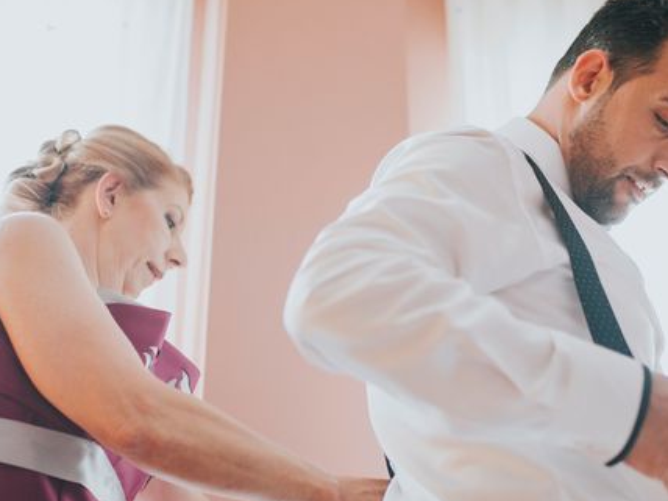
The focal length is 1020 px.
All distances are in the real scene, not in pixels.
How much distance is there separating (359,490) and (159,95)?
1.10 meters

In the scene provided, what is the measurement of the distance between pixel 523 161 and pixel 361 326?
1.32 feet

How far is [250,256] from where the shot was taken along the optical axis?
1880 millimetres

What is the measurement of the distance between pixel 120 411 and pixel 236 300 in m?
0.72

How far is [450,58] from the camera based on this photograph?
7.88ft

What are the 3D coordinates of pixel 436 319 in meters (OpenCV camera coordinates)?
(0.08, 0.06, 0.84)

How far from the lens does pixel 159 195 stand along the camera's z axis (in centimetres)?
157

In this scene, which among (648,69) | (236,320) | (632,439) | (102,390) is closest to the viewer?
(632,439)

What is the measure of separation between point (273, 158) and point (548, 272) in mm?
1010

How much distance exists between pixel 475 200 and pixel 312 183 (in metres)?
0.98

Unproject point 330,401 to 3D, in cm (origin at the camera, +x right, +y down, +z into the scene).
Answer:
(-1, 27, 181)

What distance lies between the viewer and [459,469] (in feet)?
3.16

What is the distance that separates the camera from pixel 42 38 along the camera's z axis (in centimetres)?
209

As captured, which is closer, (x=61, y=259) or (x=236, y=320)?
(x=61, y=259)

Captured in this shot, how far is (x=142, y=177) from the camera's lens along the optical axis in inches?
61.3

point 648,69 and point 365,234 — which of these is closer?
point 365,234

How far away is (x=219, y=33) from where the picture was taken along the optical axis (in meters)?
2.19

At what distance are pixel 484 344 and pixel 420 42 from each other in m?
1.82

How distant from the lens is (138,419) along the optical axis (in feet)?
3.67

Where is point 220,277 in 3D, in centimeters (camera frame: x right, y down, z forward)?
(-20, 5, 184)

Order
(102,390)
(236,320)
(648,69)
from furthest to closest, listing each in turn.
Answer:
(236,320)
(648,69)
(102,390)

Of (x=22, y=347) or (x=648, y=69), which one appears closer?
(x=22, y=347)

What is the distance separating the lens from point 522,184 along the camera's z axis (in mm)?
1119
